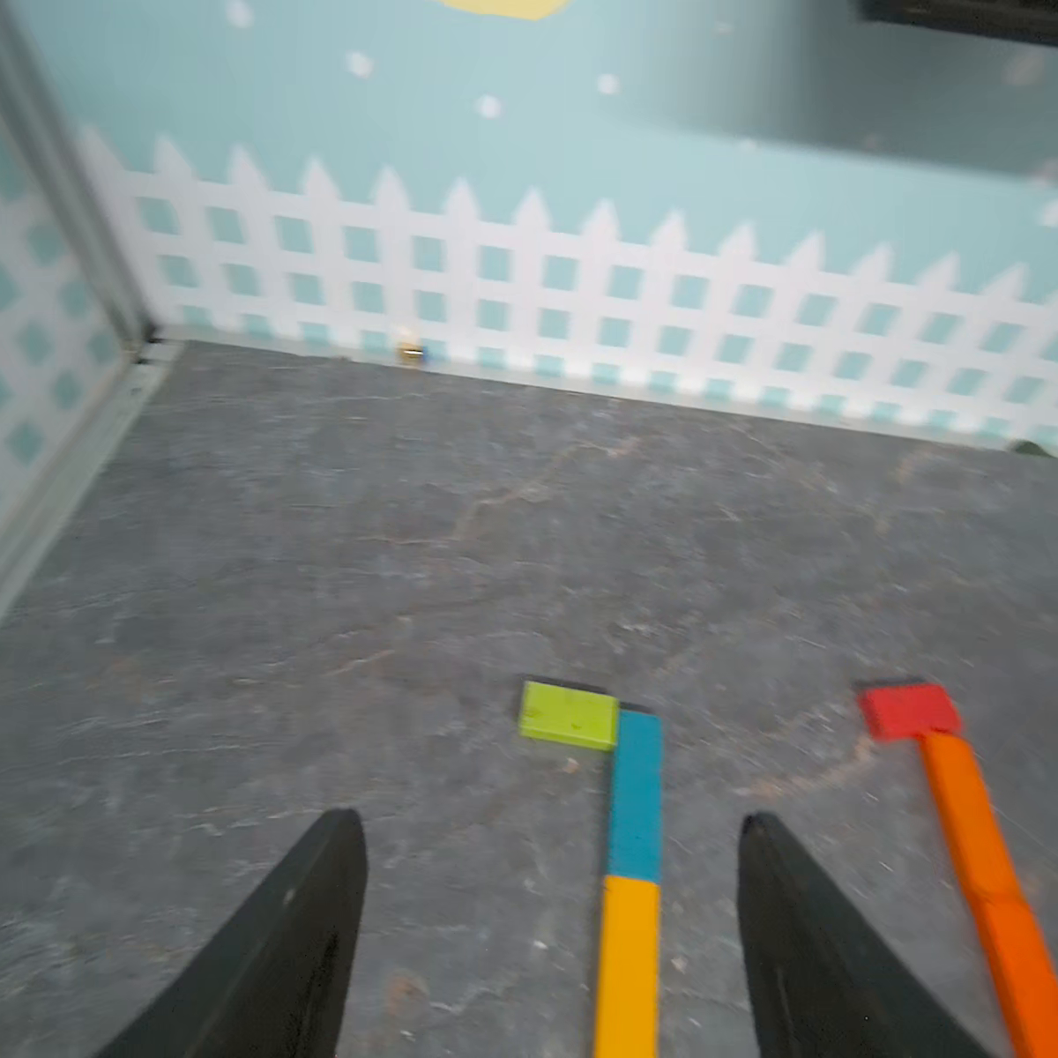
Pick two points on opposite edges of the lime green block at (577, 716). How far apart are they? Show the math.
Actual size ≈ 6.2 cm
Edges: (521, 707), (617, 724)
Apparent size = √((617 - 521)² + (724 - 707)²) = 97 px
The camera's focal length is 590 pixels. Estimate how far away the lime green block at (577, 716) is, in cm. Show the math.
Distance from the camera = focal length × actual size / apparent size = 590 × 6.2 / 97 = 37.7 cm
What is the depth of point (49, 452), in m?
0.521
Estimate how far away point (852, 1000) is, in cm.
6.1
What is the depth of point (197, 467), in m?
0.478
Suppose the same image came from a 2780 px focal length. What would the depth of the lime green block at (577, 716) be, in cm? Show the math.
Distance from the camera = focal length × actual size / apparent size = 2780 × 6.2 / 97 = 177.7 cm
